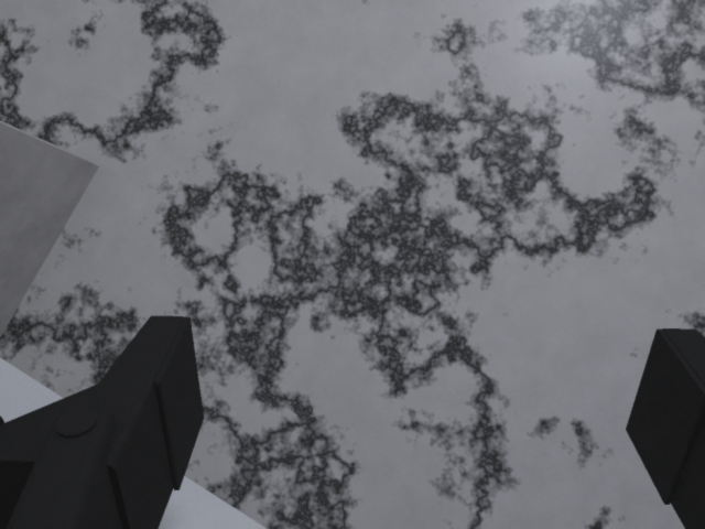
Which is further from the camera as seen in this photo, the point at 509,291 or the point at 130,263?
the point at 130,263

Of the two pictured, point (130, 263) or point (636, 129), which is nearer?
point (636, 129)

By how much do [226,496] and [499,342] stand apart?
43.5cm

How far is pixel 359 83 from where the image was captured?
86.3 cm

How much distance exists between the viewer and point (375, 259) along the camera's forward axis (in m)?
0.845

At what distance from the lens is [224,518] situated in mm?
134

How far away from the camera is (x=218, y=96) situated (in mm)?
882

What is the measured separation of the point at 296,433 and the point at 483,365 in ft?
0.897

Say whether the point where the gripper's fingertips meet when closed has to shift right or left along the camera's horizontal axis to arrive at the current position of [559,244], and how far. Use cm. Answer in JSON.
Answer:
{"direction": "right", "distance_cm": 27.0}

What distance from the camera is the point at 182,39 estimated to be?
2.930 feet

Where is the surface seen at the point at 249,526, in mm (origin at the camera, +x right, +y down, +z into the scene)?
(-23, 59, 137)

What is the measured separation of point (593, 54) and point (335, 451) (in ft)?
2.142

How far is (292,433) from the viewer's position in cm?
84.0

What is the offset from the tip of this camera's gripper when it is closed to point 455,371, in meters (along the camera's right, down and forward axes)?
(0.130, 0.128, 0.723)

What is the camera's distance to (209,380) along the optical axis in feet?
2.808

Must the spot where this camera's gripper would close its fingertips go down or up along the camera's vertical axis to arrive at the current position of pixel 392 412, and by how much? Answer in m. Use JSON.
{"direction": "down", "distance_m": 0.185}

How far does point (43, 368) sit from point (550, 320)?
0.724m

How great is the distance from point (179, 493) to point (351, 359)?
71.0cm

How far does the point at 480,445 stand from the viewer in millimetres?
815

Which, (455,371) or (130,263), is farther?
(130,263)

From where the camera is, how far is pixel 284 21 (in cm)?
88.0

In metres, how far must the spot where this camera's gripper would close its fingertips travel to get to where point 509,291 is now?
0.751

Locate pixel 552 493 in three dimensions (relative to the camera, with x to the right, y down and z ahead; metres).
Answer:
(0.266, 0.304, 0.802)

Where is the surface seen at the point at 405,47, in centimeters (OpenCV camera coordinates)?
(7.6, -30.8, 86.0)

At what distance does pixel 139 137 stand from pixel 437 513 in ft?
2.231
